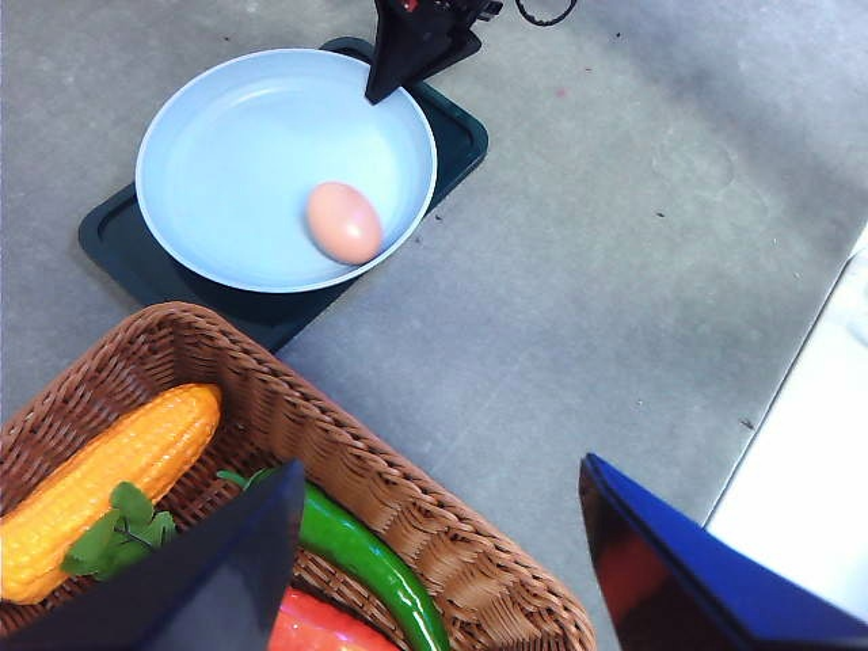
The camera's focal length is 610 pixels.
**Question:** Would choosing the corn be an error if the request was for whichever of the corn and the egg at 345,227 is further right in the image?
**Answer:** yes

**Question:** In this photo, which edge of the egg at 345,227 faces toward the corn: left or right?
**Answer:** left

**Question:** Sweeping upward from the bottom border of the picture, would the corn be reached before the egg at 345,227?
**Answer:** yes

